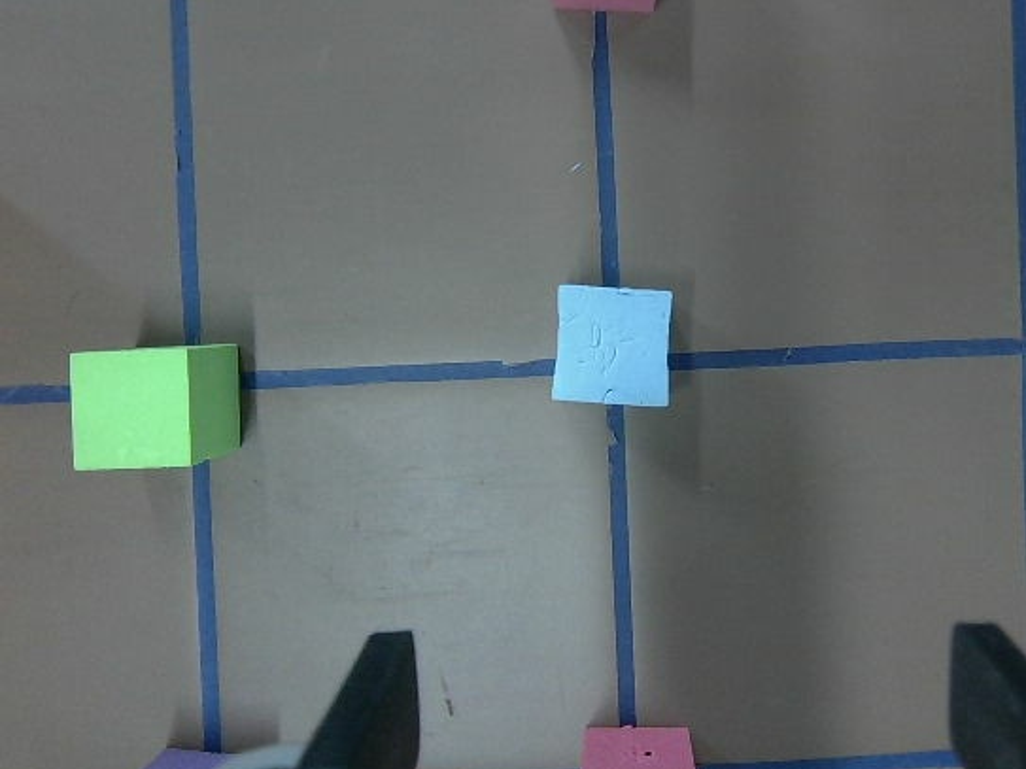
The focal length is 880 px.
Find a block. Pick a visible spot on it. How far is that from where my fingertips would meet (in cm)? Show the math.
Where the fingertips would meet: at (677, 646), depth ≈ 16.0 cm
Block: at (148, 405), depth ≈ 43.8 cm
Ahead = object depth − fingertip depth = 43.8 − 16.0 = 27.8 cm
Right of the fingertips ≈ -24.3 cm
Down from the fingertips ≈ -2.1 cm
Straight-line distance = √(ahead² + right² + down²) = √(27.8² + (-24.3)² + (-2.1)²) = 37.0 cm
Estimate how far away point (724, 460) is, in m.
0.503
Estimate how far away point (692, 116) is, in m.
0.502
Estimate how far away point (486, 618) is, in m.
0.503
